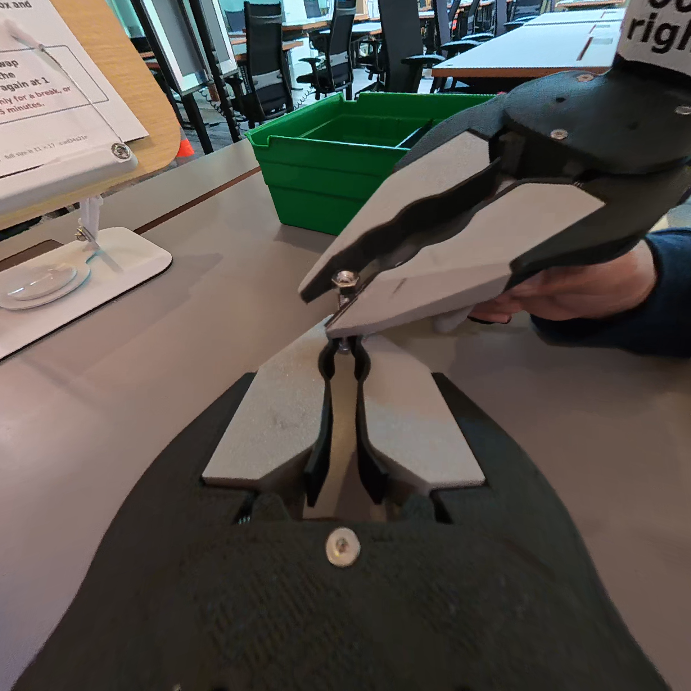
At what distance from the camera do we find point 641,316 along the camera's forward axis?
18.4 centimetres

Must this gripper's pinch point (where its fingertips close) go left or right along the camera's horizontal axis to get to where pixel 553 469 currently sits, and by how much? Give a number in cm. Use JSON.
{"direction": "right", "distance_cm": 12.2}

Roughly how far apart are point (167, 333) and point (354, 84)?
18.352 feet

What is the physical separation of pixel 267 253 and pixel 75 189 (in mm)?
166

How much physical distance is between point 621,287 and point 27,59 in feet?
1.389

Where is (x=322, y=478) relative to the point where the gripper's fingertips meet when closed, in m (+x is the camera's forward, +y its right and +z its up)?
(0.018, -0.013, -0.093)

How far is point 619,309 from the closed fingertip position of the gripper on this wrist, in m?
0.171

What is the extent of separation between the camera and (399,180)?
12.1 centimetres

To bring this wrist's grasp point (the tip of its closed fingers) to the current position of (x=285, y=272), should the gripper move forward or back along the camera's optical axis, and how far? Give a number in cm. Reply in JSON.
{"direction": "forward", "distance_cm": 16.3}

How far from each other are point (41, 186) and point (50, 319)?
0.452 feet

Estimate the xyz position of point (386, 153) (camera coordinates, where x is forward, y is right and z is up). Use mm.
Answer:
(252, 36, 167)

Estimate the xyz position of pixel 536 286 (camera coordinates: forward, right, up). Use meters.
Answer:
(0.144, 0.095, 0.029)

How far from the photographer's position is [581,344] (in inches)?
9.05

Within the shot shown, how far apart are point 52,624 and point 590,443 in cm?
30.2

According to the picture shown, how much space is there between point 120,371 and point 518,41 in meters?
2.729

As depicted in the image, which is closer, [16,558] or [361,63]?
[16,558]

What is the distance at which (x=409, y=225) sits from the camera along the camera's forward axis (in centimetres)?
12.0

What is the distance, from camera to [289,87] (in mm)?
2702

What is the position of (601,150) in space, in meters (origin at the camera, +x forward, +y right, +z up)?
(0.102, 0.090, 0.068)

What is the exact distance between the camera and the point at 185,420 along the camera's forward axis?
20.6 centimetres

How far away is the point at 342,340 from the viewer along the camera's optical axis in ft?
0.403

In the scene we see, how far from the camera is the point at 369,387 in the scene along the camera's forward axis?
0.293 feet

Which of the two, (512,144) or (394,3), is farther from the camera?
(394,3)

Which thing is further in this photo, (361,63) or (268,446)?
(361,63)

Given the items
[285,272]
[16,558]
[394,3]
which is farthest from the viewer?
[394,3]

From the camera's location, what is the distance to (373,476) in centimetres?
7.4

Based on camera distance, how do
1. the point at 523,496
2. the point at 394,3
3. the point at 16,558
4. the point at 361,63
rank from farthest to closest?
1. the point at 361,63
2. the point at 394,3
3. the point at 16,558
4. the point at 523,496
